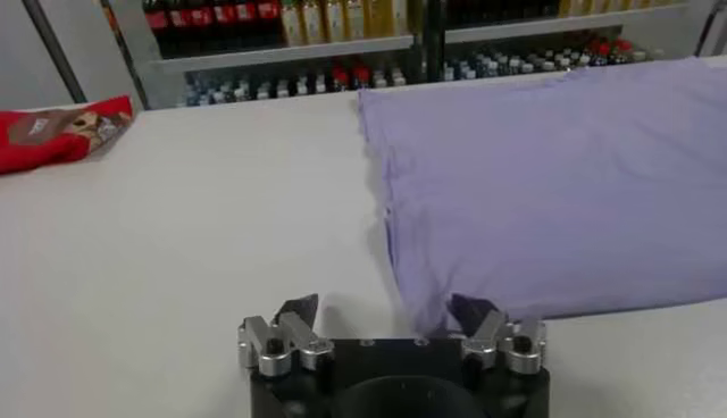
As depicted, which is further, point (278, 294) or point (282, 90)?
point (282, 90)

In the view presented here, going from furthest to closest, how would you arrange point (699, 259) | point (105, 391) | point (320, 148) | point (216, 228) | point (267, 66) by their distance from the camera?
point (267, 66) → point (320, 148) → point (216, 228) → point (699, 259) → point (105, 391)

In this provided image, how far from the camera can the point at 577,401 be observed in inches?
7.57

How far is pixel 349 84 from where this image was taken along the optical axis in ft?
4.61

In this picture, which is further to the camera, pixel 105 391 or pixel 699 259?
pixel 699 259

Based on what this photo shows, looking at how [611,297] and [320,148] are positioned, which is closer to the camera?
[611,297]

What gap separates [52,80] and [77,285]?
212.5cm

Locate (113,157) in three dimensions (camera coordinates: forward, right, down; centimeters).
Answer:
(46.1, -31.1, -7.1)

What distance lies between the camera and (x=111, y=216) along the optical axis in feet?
1.17

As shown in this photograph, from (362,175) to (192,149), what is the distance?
0.23m

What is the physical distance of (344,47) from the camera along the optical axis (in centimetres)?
127.8

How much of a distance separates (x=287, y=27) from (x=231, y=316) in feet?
4.04

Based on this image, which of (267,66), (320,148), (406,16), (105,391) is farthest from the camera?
(267,66)

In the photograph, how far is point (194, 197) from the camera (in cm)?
37.6

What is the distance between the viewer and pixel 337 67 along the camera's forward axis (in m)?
1.46

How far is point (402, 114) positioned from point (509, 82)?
0.20 meters

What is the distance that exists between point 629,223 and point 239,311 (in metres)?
0.31

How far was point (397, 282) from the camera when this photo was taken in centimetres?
26.5

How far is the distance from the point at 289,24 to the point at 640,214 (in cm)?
123.3

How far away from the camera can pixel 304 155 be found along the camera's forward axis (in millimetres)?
433

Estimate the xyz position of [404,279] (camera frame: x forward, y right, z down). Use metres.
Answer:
(0.264, 0.029, 0.046)

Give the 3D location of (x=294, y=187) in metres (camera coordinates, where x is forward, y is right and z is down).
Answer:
(0.378, -0.069, -0.027)

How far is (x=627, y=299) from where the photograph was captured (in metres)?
0.24
